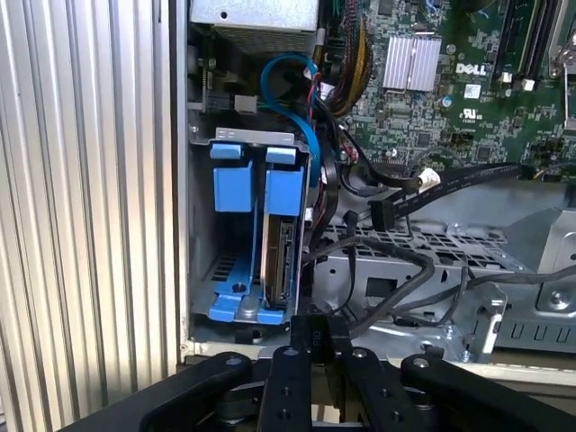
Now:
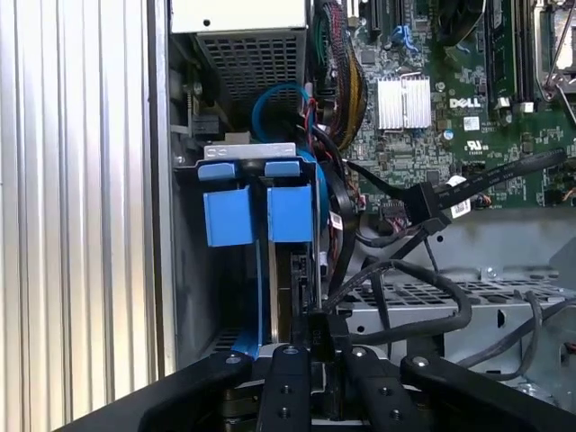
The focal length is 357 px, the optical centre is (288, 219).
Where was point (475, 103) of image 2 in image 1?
[481, 71]
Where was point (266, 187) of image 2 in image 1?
[266, 169]
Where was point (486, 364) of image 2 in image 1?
[425, 307]
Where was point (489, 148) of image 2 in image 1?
[482, 118]
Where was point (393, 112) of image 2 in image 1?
[399, 71]
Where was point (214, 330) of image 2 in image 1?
[216, 253]
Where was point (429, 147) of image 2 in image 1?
[427, 110]
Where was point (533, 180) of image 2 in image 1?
[514, 153]
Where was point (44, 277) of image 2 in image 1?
[67, 186]
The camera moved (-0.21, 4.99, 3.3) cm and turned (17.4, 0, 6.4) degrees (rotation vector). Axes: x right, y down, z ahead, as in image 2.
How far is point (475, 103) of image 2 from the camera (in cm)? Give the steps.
In image 1: (481, 71)
Lens distortion: small
With the camera's turn undone = (481, 71) rotated by (-17.4, 0, -6.4) degrees = (455, 168)
Disparity in y = 168 − 103 = 65 px
Pixels from centre = 168 − 219 = -51 px
Depth = (focal length × move down − pixels from centre × move ahead) / disparity = (357 × 4.99 − (-51) × 3.3) / 65 = (1781.43 − (-168.3)) / 65 = 1949.73 / 65 = 30.0 cm
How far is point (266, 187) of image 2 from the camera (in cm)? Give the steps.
In image 1: (266, 169)
Lens distortion: small
With the camera's turn undone = (266, 169) rotated by (-17.4, 0, -6.4) degrees = (267, 281)
Disparity in y = 281 − 187 = 94 px
Pixels from centre = 281 − 219 = 62 px
Depth = (focal length × move down − pixels from centre × move ahead) / disparity = (357 × 4.99 − 62 × 3.3) / 94 = (1781.43 − 204.6) / 94 = 1576.83 / 94 = 16.8 cm
